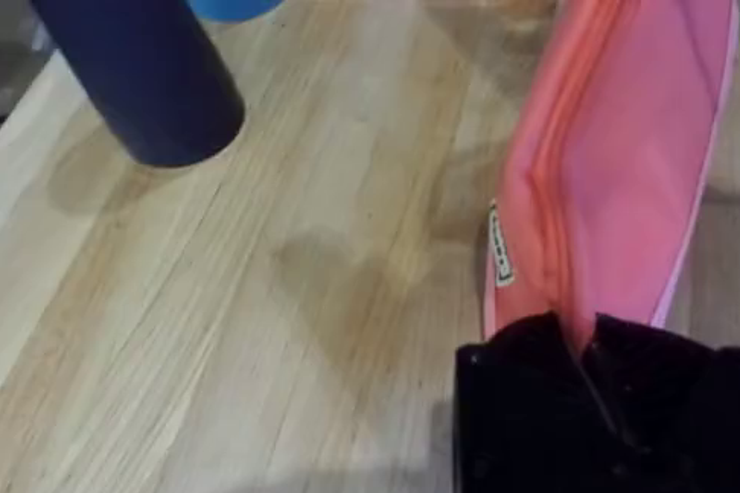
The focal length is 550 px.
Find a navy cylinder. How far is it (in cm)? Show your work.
Location: (139, 52)
Edges: (90, 97), (202, 28)
Apparent span = sqrt((202 - 90)^2 + (97 - 28)^2) = 132 px
Physical span: about 6.6 cm
Depth = focal length * physical span / apparent span = 550 * 6.6 / 132 = 27.5 cm
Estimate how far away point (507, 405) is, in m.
0.121
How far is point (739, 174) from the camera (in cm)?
31.8
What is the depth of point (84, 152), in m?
0.326
